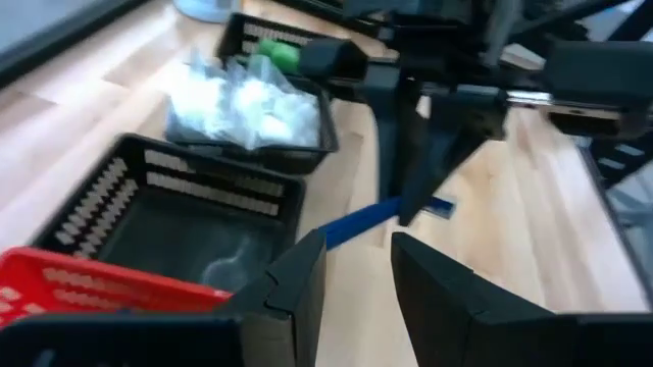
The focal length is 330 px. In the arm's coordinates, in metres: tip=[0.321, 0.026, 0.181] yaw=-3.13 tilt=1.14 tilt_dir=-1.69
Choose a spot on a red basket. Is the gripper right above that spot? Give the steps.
Red basket: pixel (92, 285)
Where the gripper would land: below the picture
Gap right in the picture ≈ -0.127 m
Gap up in the picture ≈ 0.035 m
Picture right, in the arm's axes = (cos(yaw), sin(yaw)) = (cos(-3.13), sin(-3.13)) = (-1.000, -0.012)
Picture up, in the arm's axes = (-sin(yaw), cos(yaw)) = (0.012, -1.000)
Move = gap right · picture right + gap up · picture up = -0.127 · (-1.000, -0.012) + 0.035 · (0.012, -1.000) = (0.127, -0.033) m
Goal = tip + move = (0.321, 0.026) + (0.127, -0.033) = (0.448, -0.007) m
Length of the move = √(0.127² + (-0.033)²) = 0.131 m
Lined up (within 0.02 m)? 0.131 ≥ 0.02, so no
